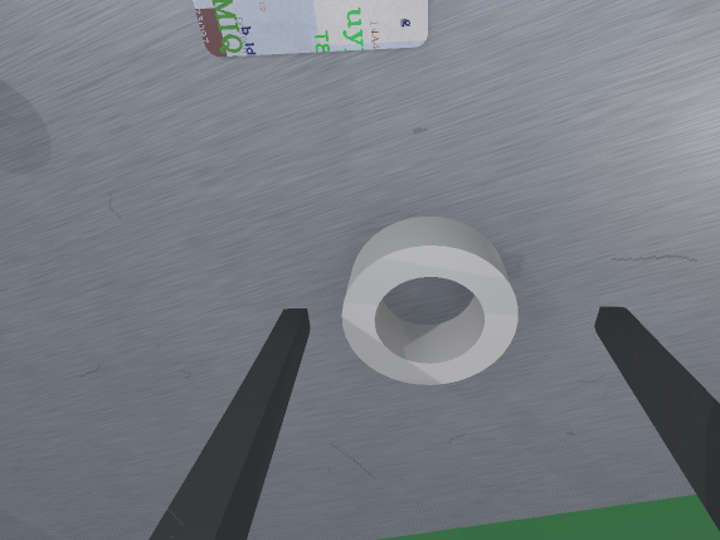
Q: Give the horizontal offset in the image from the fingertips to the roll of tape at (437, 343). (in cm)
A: 0.2 cm left.
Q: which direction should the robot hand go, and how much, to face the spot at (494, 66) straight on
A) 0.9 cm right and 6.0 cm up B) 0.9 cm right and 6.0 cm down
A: A)
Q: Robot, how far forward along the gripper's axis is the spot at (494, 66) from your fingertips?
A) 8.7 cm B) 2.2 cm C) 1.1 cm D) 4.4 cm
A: B)
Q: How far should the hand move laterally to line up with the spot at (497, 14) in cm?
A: 0.8 cm right.
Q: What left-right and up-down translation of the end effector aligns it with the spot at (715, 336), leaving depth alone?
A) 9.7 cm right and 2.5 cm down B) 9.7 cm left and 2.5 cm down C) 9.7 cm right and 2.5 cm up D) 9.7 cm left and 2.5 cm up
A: A)
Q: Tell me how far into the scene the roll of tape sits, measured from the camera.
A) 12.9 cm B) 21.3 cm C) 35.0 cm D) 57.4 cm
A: A)
